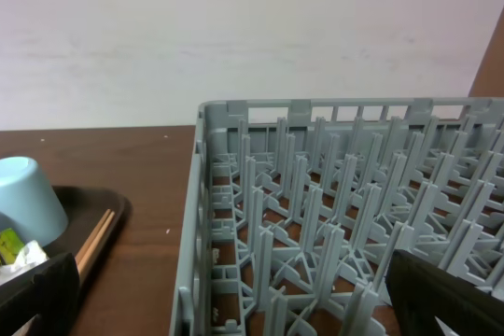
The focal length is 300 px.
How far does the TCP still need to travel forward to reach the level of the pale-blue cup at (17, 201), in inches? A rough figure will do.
7 inches

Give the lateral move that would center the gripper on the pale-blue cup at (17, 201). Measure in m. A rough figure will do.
Left by 0.21 metres

